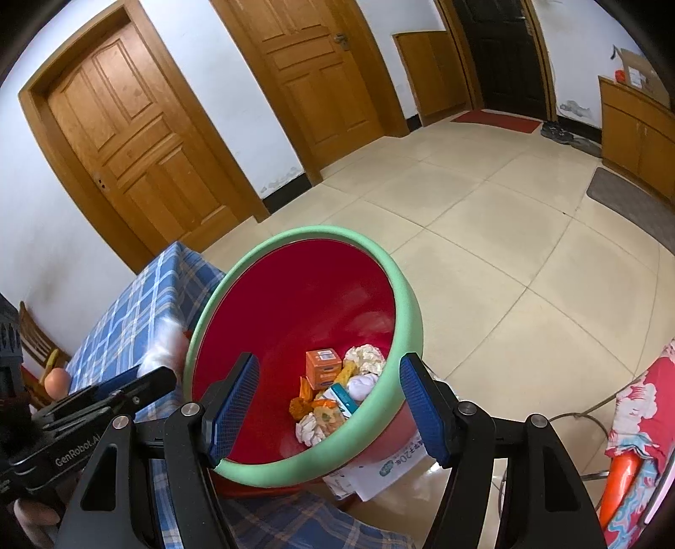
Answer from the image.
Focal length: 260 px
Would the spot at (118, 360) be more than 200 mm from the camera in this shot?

Yes.

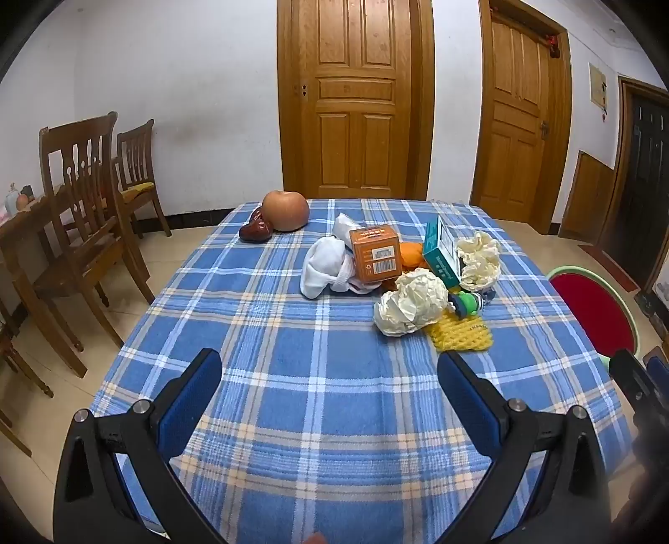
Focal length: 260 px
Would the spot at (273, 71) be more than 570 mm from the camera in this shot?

Yes.

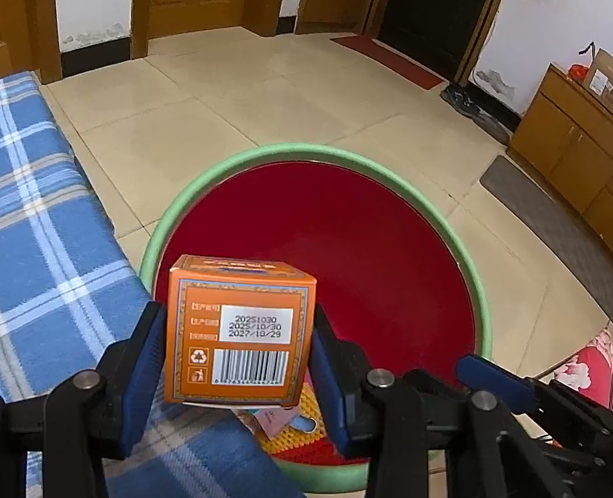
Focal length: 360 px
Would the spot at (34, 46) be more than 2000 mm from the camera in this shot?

No.

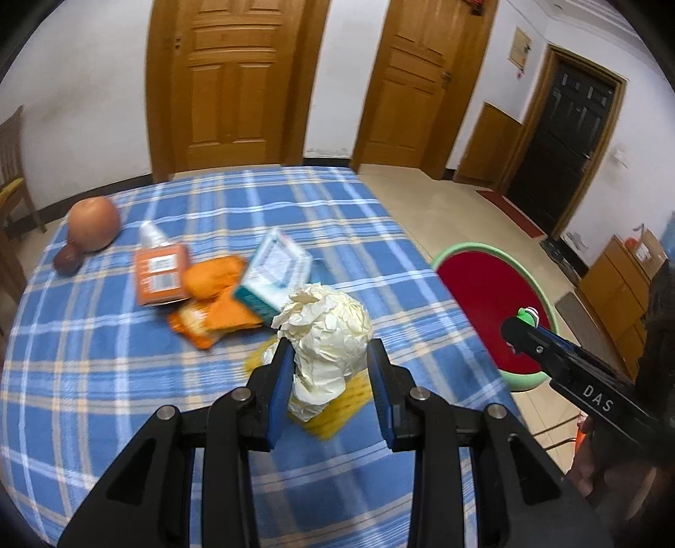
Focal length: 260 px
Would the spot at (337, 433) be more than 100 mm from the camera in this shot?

Yes.

